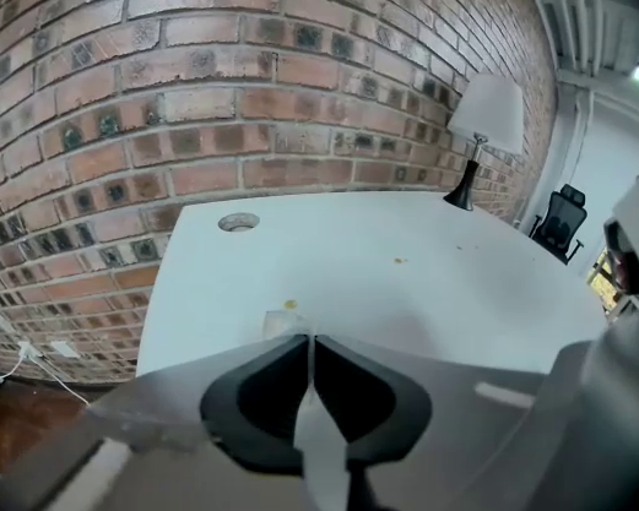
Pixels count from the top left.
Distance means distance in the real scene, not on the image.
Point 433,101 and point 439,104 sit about 1.2 inches from each other.
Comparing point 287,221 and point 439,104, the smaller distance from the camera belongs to point 287,221.
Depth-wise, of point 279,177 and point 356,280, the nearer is point 356,280.
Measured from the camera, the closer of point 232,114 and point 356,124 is point 232,114.
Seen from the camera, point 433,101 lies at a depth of 14.0 inches.
